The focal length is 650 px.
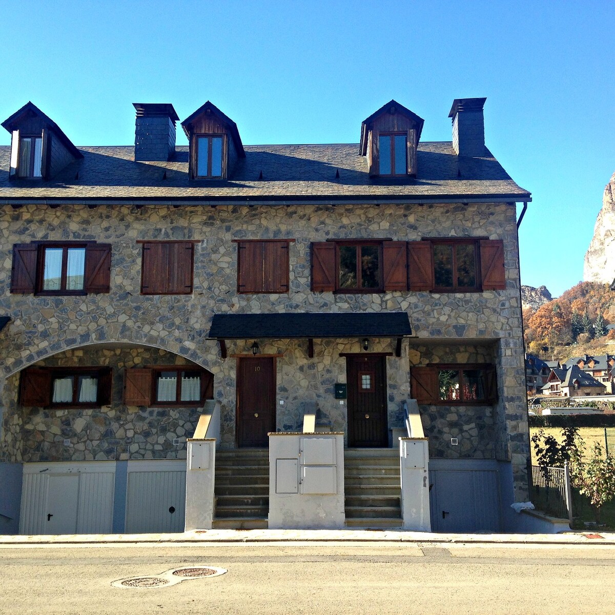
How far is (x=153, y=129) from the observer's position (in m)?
19.4

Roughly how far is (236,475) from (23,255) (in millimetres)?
7799

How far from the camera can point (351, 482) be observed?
1390cm

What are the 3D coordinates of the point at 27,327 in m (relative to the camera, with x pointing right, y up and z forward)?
(-6.93, -0.50, 16.08)

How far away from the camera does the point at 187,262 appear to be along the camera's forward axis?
53.6 ft

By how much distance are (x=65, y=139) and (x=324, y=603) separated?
50.5 feet

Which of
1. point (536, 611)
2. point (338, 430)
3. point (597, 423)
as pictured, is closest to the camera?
point (536, 611)

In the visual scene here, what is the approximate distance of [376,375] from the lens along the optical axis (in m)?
16.2

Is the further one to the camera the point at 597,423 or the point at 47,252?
the point at 597,423

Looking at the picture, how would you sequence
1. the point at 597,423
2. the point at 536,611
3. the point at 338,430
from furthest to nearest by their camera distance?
the point at 597,423, the point at 338,430, the point at 536,611

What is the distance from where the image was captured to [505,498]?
15602 millimetres

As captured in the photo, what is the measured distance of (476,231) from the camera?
16.3 metres

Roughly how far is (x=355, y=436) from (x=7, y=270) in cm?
965

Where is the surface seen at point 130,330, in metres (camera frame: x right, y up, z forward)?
(-4.36, -0.56, 16.03)

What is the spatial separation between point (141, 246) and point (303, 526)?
8040 mm

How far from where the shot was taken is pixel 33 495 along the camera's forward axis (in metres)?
16.4

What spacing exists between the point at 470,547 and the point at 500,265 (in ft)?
24.5

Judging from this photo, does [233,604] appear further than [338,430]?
No

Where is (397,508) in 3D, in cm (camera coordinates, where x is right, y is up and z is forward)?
(183, -409, 1318)

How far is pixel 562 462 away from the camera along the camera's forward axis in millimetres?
14648

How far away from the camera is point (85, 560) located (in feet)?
32.8

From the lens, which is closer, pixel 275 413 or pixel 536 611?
pixel 536 611

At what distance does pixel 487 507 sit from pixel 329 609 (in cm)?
1003
